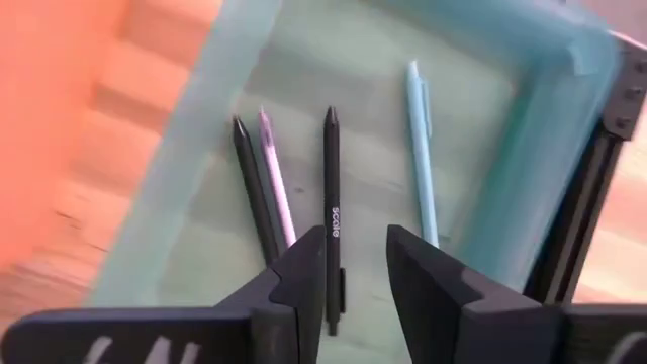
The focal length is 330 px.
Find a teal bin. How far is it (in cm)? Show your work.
Location: (516, 56)
Endpoints: (185, 90), (540, 246)
Apparent size = √((540 - 185)² + (246 - 90)²) = 388 px
Actual size ≈ 24.0 cm
Distance = focal length · actual size / apparent size = 330 · 24.0 / 388 = 20.4 cm
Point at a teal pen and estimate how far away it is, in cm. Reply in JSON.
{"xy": [417, 84], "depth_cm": 21.9}
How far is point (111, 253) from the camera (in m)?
0.20
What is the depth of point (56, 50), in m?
0.19
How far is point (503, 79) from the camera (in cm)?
23.0
